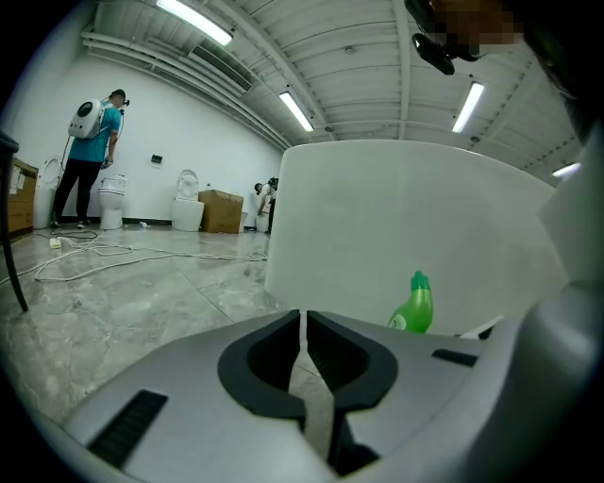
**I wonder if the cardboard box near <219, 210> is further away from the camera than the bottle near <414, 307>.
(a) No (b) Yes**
(b)

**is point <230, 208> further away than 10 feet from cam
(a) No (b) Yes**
(a)

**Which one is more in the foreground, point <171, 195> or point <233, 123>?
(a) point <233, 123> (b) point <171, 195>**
(b)

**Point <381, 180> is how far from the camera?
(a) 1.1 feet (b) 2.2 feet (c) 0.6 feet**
(a)

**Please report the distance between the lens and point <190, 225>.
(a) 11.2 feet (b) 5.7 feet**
(b)

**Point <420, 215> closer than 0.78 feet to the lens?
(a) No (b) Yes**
(a)

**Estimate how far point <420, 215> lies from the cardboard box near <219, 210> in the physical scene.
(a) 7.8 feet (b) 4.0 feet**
(a)

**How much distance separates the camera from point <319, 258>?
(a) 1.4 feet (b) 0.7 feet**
(a)

